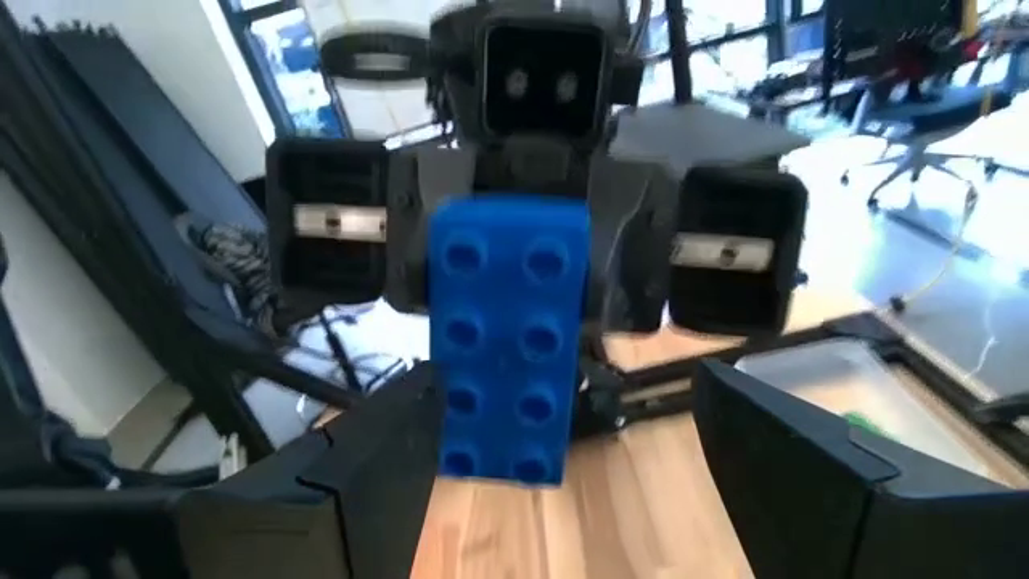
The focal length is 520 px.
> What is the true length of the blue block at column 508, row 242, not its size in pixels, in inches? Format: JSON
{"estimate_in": 2.5}
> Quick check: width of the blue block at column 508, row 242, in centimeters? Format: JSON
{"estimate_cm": 3.1}
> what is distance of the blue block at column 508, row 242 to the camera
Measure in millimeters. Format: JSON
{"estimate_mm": 106}
